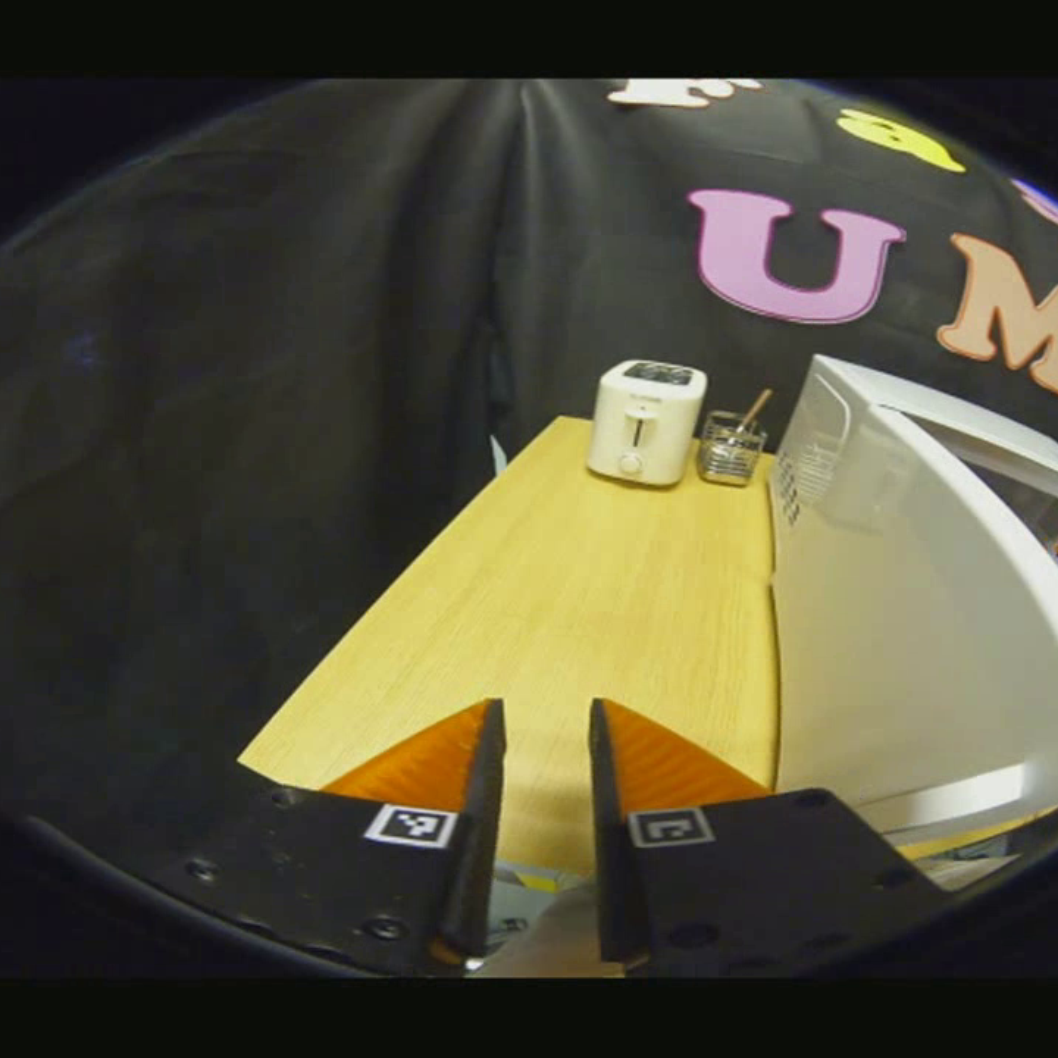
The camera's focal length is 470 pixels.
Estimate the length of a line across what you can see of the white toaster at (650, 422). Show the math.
Actual size ~ 12.5 cm
Edges: (593, 411), (694, 431)
Size in pixels = sqrt((694 - 593)**2 + (431 - 411)**2) = 103 px
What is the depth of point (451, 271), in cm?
54.1
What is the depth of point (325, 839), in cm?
5.7
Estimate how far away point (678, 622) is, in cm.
39.9
